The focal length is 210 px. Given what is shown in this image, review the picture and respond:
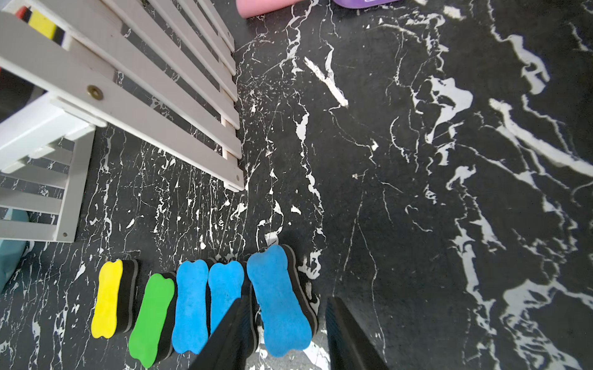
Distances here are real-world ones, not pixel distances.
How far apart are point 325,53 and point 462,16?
12.1 centimetres

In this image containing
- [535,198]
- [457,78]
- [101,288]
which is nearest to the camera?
[535,198]

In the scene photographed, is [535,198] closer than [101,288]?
Yes

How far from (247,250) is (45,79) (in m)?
0.165

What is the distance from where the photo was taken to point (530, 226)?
0.464ft

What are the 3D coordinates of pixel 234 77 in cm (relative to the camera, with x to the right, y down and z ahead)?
(-8.1, -13.0, 27.1)

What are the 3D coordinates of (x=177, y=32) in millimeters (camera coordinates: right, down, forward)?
(-103, -123, 179)

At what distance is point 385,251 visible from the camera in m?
0.164

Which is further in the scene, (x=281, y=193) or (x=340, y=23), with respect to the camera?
(x=340, y=23)

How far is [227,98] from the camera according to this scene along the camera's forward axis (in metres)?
0.247

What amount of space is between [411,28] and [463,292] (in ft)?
0.703

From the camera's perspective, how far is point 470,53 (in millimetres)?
182

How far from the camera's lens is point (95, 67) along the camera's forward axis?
0.349 ft

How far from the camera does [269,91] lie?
24.5cm

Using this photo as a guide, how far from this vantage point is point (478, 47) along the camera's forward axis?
0.182 m

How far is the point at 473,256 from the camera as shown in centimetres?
14.6

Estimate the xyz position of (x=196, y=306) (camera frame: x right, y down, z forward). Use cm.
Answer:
(-8.9, 10.1, 18.2)

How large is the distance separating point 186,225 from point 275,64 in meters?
0.205

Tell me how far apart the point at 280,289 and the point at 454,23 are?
0.260 m

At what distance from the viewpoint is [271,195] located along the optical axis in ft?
0.684

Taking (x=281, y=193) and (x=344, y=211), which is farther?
(x=281, y=193)

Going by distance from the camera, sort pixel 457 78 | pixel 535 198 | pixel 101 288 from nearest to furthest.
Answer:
pixel 535 198, pixel 457 78, pixel 101 288

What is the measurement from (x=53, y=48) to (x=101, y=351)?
0.295 m
